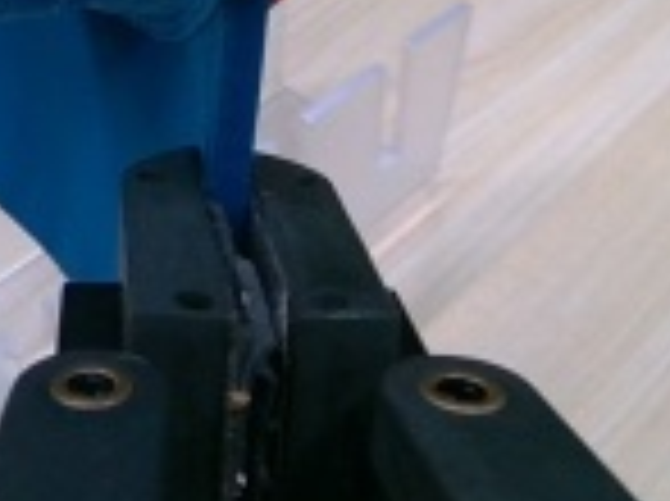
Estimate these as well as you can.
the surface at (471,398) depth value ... 79 mm
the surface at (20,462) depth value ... 63 mm
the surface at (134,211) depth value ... 98 mm
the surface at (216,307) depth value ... 82 mm
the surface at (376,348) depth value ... 84 mm
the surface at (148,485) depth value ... 63 mm
